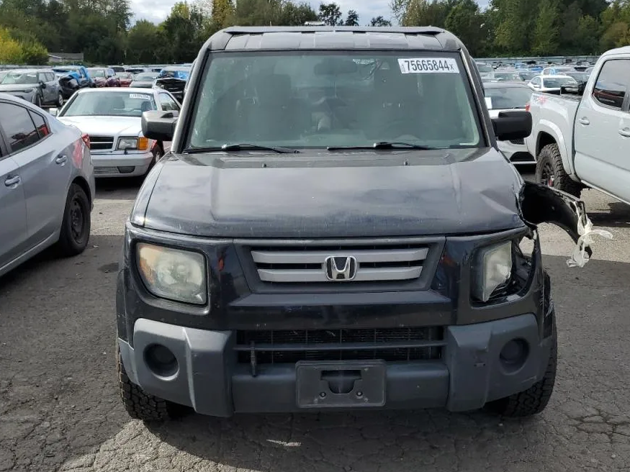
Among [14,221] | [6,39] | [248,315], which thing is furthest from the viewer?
[6,39]

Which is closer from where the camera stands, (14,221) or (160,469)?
(160,469)

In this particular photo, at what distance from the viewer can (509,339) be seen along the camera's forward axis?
10.3ft

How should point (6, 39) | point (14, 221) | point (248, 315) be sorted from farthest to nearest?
point (6, 39) → point (14, 221) → point (248, 315)

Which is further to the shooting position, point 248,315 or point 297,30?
point 297,30

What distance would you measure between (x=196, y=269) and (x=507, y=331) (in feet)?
4.34

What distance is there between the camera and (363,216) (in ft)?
10.4

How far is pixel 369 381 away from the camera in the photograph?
3.09 meters

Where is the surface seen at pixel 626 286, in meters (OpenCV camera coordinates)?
(2.66, 0.43, 6.34)

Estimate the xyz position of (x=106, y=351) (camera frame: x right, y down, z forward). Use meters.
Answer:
(-1.36, 0.76, 5.04)

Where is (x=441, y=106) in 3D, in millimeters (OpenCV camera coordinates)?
(713, -734, 4292)

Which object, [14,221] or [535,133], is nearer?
[14,221]

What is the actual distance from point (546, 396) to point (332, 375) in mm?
1283

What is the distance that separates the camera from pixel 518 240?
128 inches

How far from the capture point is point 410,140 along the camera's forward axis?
4.13 metres

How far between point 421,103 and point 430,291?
1535 mm

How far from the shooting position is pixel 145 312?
129 inches

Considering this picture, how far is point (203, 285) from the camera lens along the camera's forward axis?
3.16m

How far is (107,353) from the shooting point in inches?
197

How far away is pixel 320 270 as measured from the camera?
3133mm

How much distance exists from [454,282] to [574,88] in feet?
23.7

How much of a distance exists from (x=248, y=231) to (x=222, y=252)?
0.44 feet

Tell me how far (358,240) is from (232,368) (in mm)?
742
